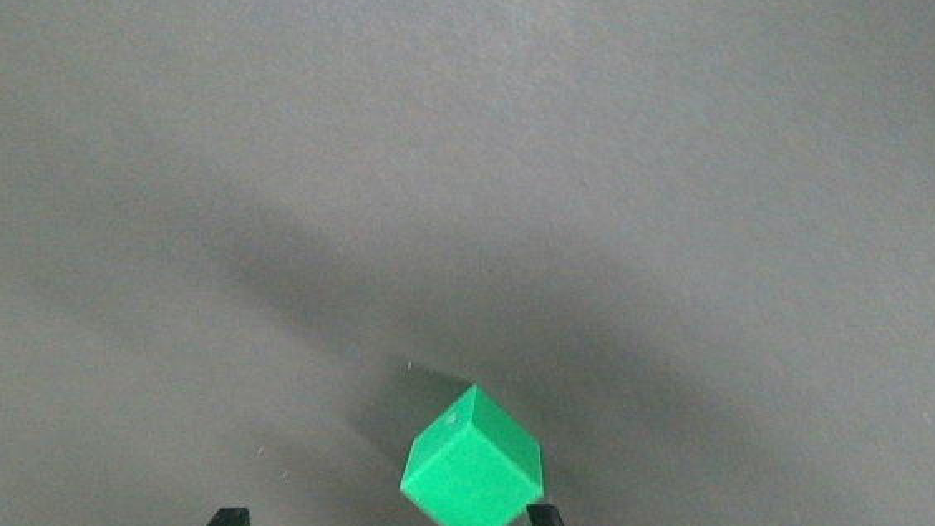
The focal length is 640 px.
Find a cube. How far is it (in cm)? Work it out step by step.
Position in the image: (469, 467)
Edge pixels: (429, 517), (521, 425)
Apparent size = √((521 - 429)² + (517 - 425)²) = 130 px
Physical size ≈ 4.7 cm
Distance from the camera = focal length · physical size / apparent size = 640 · 4.7 / 130 = 23.1 cm
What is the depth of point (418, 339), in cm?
24.0
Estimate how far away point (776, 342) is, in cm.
22.1
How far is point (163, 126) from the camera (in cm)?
22.8
